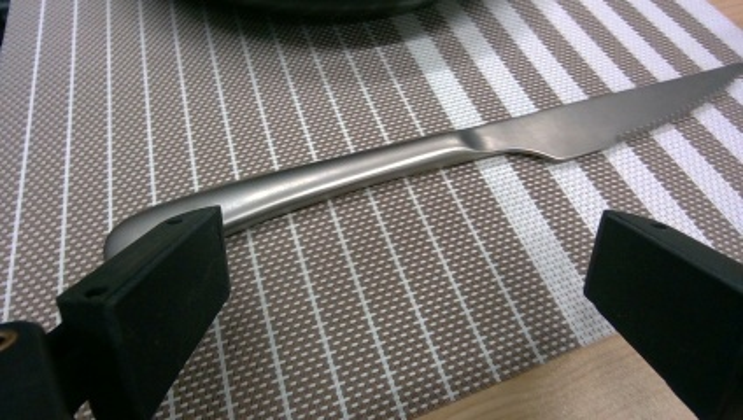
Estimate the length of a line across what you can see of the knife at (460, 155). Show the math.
Physical size ≈ 21.0 cm
Endpoints: (107, 238), (707, 98)
Size in pixels = √((707 − 107)² + (238 − 98)²) = 616 px
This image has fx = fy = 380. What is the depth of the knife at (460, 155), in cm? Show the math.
Distance = focal length × physical size ÷ size in pixels = 380 × 21.0 ÷ 616 = 13.0 cm
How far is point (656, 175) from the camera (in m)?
0.128
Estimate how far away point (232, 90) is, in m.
0.141
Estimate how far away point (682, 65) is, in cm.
15.7
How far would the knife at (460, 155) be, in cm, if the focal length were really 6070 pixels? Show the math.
Distance = focal length × physical size ÷ size in pixels = 6070 × 21.0 ÷ 616 = 206.9 cm
